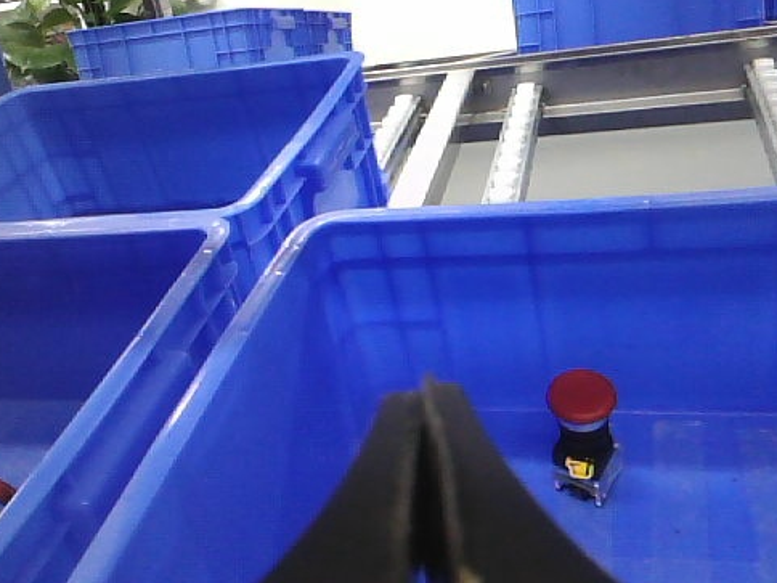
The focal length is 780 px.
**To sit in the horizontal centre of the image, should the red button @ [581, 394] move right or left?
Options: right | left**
left

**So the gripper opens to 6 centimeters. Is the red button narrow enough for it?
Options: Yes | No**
Yes

